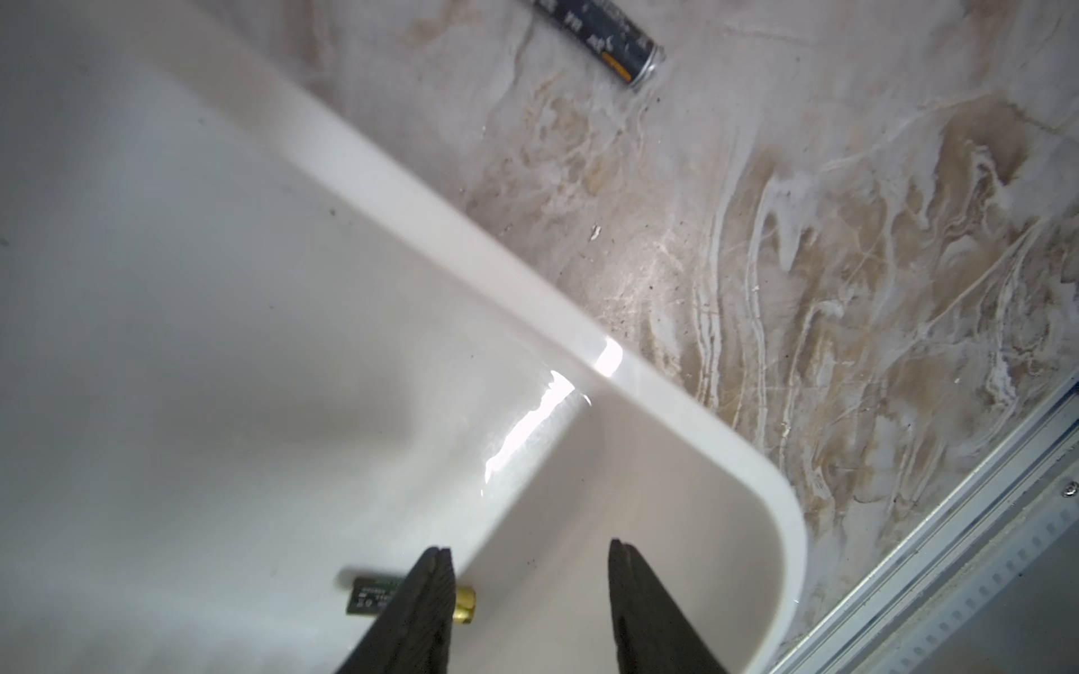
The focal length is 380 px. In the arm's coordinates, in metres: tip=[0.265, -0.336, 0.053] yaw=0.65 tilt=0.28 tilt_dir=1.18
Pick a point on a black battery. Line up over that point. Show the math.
Black battery: at (638, 62)
Spot straight below the gripper: (506, 470)
Offset right in the image ≈ 0.035 m
Offset up in the image ≈ 0.112 m
Image right, in the arm's axes = (cos(yaw), sin(yaw)) = (cos(0.65), sin(0.65)) = (0.796, 0.605)
Image up, in the arm's axes = (-sin(yaw), cos(yaw)) = (-0.605, 0.796)
Move = offset right * image right + offset up * image up = 0.035 * (0.796, 0.605) + 0.112 * (-0.605, 0.796) = (-0.040, 0.110) m
New position = tip + move = (0.265, -0.336) + (-0.040, 0.110) = (0.225, -0.226) m
Length of the move = sqrt((-0.040)^2 + 0.110^2) = 0.117 m
Lined up before moving (within 0.02 m)? 0.117 >= 0.02, so no
